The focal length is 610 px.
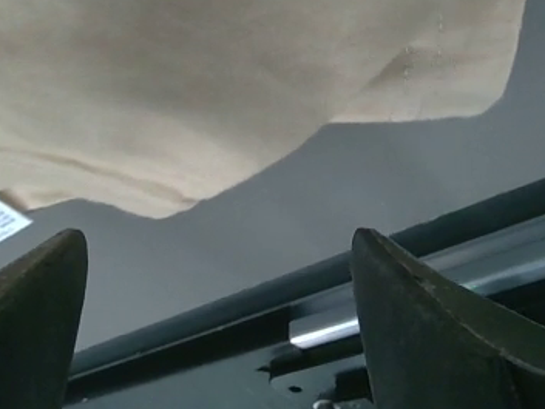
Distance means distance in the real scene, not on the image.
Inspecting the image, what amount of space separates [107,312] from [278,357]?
0.08 metres

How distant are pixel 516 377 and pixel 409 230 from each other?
0.15 meters

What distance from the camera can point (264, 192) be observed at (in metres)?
0.21

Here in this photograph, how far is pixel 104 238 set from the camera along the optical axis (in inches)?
9.26

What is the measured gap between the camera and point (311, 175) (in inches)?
7.87

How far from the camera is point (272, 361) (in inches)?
11.60

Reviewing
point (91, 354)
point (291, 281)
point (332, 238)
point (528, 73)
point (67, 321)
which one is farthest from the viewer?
point (91, 354)

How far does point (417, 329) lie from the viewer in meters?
0.10

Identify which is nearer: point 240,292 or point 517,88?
point 517,88

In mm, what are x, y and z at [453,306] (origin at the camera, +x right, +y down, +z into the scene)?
(28, 16, 98)

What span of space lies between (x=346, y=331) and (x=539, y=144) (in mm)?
122

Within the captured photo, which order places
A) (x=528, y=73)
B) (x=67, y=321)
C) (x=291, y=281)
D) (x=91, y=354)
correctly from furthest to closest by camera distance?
1. (x=91, y=354)
2. (x=291, y=281)
3. (x=528, y=73)
4. (x=67, y=321)

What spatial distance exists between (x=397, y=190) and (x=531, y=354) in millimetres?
126

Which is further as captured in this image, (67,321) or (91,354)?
(91,354)

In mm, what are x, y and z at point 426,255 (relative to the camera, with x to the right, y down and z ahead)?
(57, 19, 232)

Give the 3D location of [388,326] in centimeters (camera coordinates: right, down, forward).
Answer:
(2.2, 2.3, 11.9)

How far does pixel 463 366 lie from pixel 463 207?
13.1cm

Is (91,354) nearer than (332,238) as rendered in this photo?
No

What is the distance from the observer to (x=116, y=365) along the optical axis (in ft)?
1.08

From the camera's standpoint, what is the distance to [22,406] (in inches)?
3.96

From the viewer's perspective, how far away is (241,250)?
0.769 feet

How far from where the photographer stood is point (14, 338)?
0.10 meters
